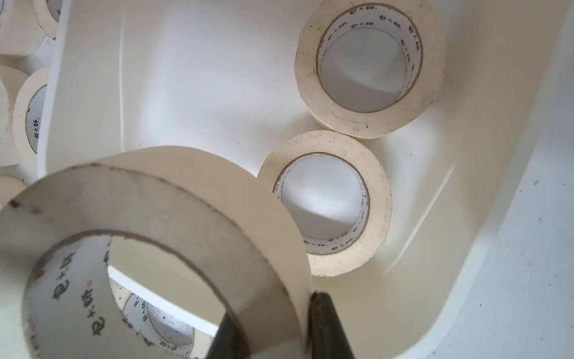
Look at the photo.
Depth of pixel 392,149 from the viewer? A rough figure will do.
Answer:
10 inches.
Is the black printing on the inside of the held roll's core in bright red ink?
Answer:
No, the printing inside the held roll's core is dark, not red.
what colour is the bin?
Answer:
The bin is white.
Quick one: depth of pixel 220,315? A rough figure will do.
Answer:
8 inches.
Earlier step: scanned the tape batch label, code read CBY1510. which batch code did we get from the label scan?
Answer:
The label scan gave batch code CBY1510.
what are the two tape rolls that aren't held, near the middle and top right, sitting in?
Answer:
a shallow plastic container
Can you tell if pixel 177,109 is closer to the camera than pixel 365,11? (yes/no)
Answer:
No.
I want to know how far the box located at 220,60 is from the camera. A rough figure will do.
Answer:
10 inches.
